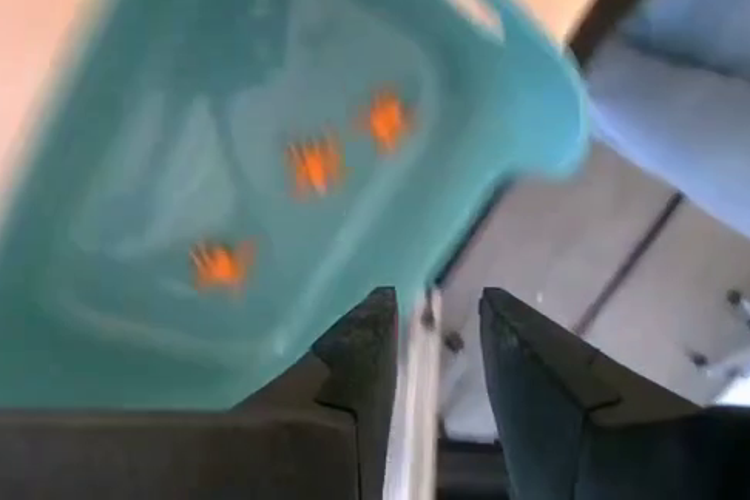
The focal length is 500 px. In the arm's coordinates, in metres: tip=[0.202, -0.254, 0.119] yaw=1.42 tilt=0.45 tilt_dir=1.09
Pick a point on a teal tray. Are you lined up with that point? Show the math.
Teal tray: pixel (256, 39)
Spot straight below the gripper: (298, 143)
Offset right in the picture ≈ -0.012 m
Offset up in the picture ≈ 0.043 m
Picture right, in the arm's axes = (cos(yaw), sin(yaw)) = (cos(1.42), sin(1.42)) = (0.150, 0.989)
Picture up, in the arm's axes = (-sin(yaw), cos(yaw)) = (-0.989, 0.150)
Move = offset right * picture right + offset up * picture up = -0.012 * (0.150, 0.989) + 0.043 * (-0.989, 0.150) = (-0.044, -0.005) m
Goal = tip + move = (0.202, -0.254) + (-0.044, -0.005) = (0.158, -0.259) m
Length of the move = sqrt((-0.044)^2 + (-0.005)^2) = 0.044 m
Lined up (within 0.02 m)? 0.044 >= 0.02, so no
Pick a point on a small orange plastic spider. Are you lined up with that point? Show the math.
Small orange plastic spider: pixel (221, 261)
Spot straight below the gripper: (298, 143)
Offset right in the picture ≈ -0.039 m
Offset up in the picture ≈ -0.050 m
Picture right, in the arm's axes = (cos(yaw), sin(yaw)) = (cos(1.42), sin(1.42)) = (0.150, 0.989)
Picture up, in the arm's axes = (-sin(yaw), cos(yaw)) = (-0.989, 0.150)
Move = offset right * picture right + offset up * picture up = -0.039 * (0.150, 0.989) + (-0.050) * (-0.989, 0.150) = (0.044, -0.046) m
Goal = tip + move = (0.202, -0.254) + (0.044, -0.046) = (0.246, -0.300) m
Length of the move = sqrt(0.044^2 + (-0.046)^2) = 0.064 m
Lined up (within 0.02 m)? 0.064 >= 0.02, so no
